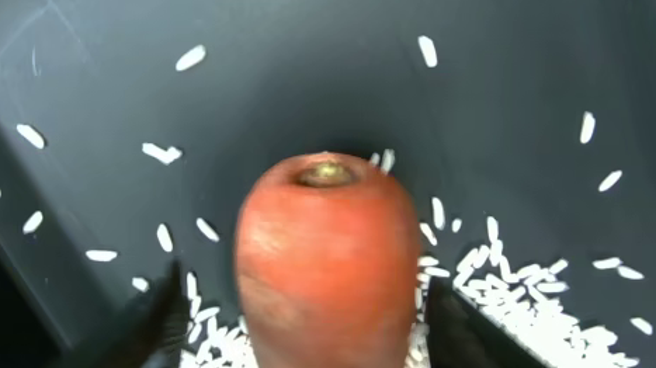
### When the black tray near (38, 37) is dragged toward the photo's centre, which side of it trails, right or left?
left

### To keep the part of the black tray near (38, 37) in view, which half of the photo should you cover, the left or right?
right

